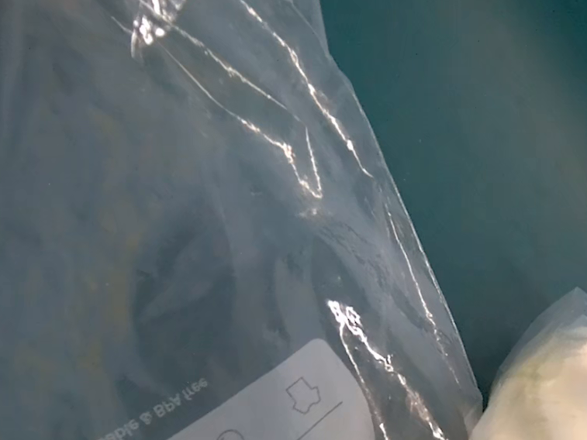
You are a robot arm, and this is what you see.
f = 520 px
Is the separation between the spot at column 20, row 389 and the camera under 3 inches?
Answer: no
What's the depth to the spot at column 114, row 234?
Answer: ~6.2 inches
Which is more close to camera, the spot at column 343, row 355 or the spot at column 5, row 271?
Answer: the spot at column 5, row 271
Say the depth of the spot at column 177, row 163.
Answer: ~6.8 inches
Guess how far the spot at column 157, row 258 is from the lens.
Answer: ~6.3 inches
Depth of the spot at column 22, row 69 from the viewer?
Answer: ~6.3 inches
